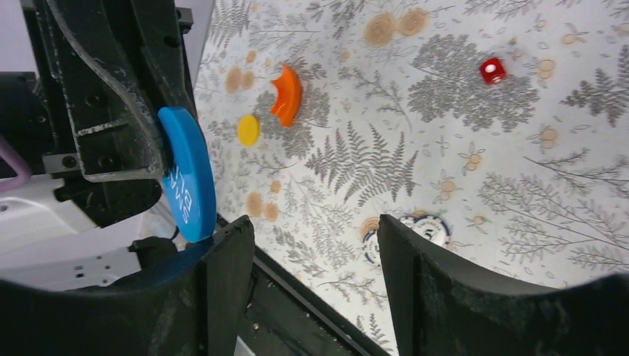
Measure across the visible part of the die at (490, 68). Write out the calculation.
True size: about 2.1 cm
Edges: (486, 61), (498, 81)
Size in the image = sqrt((498 - 486)^2 + (81 - 61)^2) = 23 px
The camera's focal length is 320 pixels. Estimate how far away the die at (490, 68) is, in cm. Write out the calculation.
Distance = focal length * true size / size in the image = 320 * 2.1 / 23 = 29.2 cm
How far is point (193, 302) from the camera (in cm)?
7.6
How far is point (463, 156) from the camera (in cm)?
31.3
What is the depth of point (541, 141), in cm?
27.3
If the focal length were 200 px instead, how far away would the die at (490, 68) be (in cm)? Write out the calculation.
Distance = focal length * true size / size in the image = 200 * 2.1 / 23 = 18.3 cm
